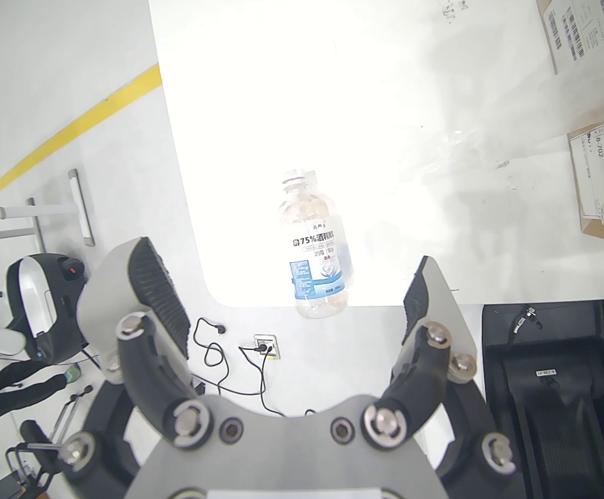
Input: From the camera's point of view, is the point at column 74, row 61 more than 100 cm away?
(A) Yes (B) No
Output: A
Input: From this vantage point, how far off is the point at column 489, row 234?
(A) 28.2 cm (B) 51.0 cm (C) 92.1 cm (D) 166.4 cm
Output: A
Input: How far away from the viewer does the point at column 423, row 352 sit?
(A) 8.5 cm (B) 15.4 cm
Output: A
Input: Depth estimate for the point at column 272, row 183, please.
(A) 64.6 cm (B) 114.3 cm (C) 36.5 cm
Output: C
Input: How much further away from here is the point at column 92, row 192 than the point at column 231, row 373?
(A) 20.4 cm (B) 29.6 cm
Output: A
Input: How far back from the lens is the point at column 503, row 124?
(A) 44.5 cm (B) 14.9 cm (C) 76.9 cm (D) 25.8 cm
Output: D
